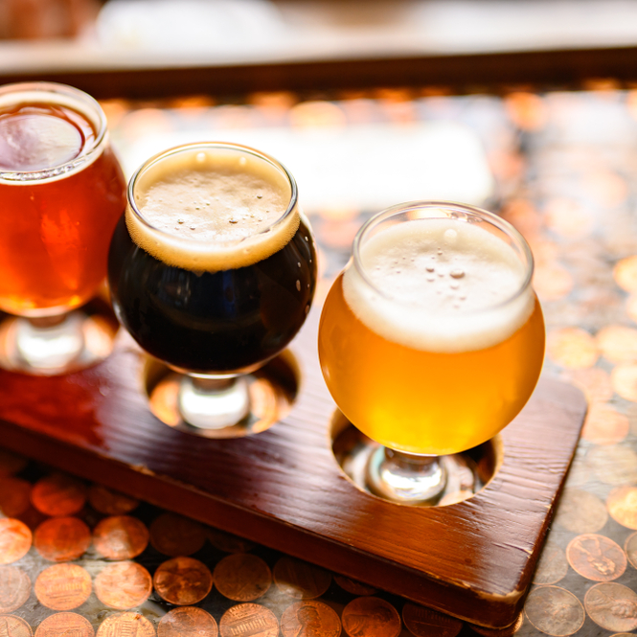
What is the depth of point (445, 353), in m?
0.523
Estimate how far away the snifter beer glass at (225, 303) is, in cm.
54.5
